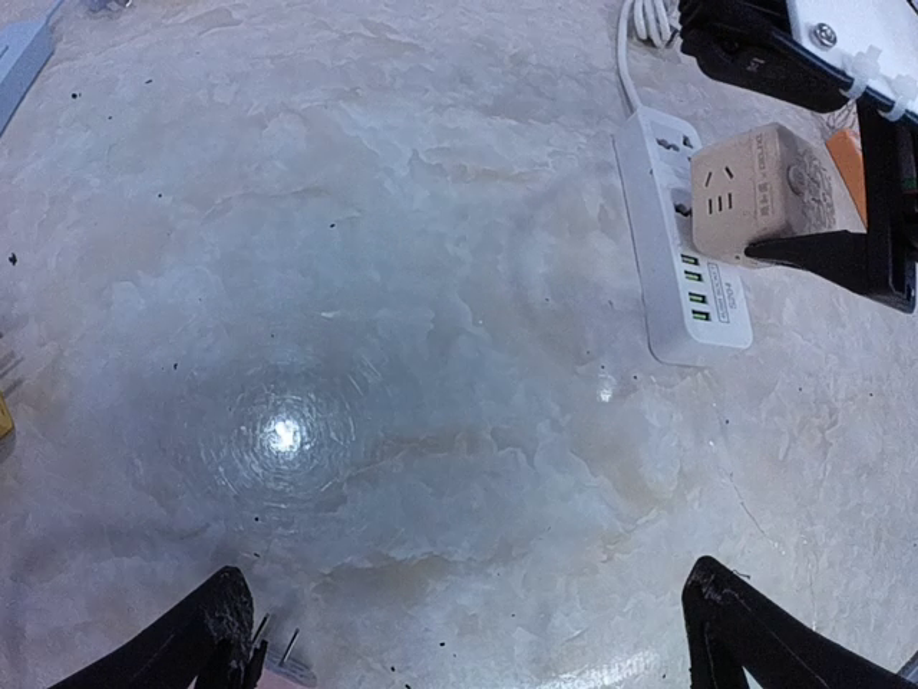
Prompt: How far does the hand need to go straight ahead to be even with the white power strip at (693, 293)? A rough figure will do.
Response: 16 cm in the pointing direction.

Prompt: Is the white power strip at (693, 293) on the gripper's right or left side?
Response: Confirmed: right.

